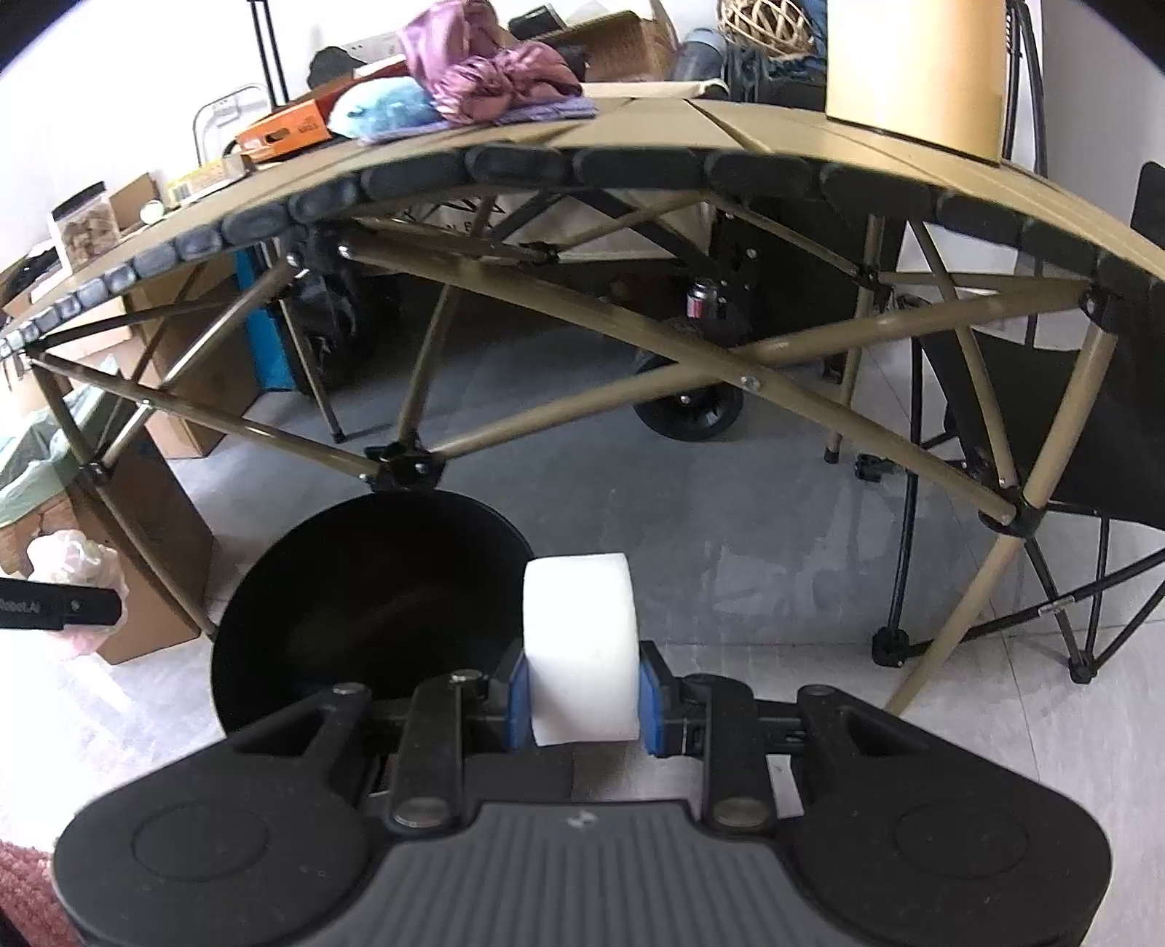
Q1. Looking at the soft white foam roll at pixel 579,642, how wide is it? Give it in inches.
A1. 1.1

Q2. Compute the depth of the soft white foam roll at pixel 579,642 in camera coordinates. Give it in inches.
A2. 4.9

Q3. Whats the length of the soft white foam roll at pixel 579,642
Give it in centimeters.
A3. 4.8

